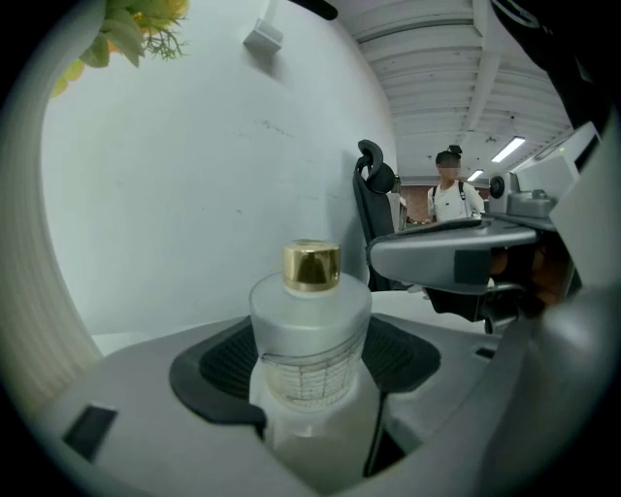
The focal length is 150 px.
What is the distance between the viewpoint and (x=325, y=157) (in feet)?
1.317

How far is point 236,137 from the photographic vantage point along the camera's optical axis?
200 millimetres

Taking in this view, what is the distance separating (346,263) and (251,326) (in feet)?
1.774

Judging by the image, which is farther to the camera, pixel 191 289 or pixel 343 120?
pixel 343 120

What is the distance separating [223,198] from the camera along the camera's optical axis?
0.205 metres

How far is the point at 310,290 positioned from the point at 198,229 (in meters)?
0.206

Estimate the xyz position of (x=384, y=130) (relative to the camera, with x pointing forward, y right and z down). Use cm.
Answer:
(108.5, 70.4, -110.9)

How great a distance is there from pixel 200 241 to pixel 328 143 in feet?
1.465

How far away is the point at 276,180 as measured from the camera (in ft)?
0.914

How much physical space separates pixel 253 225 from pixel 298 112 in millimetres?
316

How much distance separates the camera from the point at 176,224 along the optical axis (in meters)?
0.156

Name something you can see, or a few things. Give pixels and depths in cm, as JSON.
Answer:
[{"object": "bottle", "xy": [311, 330], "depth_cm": 5.4}]

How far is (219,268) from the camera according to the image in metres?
0.212

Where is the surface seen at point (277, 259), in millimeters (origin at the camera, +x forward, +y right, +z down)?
(304, -71, 27)

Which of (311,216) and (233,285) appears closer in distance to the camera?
(233,285)

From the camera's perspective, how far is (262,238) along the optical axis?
271 millimetres

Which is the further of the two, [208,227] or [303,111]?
[303,111]

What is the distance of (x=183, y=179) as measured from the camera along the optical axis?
15.4cm
